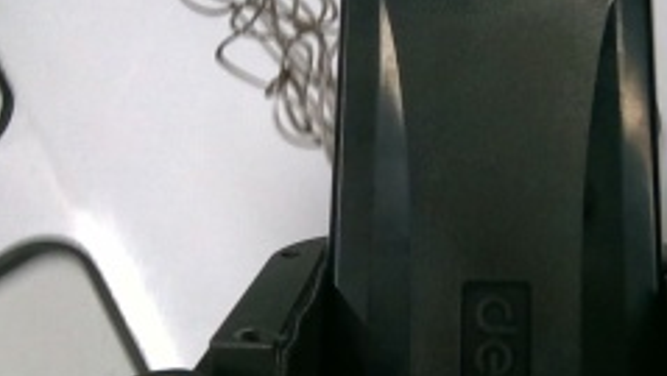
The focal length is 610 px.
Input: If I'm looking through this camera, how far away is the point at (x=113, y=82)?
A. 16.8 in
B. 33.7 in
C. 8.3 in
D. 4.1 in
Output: C
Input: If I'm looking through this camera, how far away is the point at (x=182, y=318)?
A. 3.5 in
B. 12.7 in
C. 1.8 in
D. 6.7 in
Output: D
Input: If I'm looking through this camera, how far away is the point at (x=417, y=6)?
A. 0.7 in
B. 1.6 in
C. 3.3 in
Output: C
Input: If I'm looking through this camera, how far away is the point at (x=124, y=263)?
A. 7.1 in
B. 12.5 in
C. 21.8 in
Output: A
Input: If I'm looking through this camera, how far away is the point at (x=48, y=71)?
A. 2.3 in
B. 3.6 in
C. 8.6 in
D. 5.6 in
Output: C
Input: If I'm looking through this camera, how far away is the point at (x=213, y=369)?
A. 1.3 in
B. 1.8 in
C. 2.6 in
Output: C
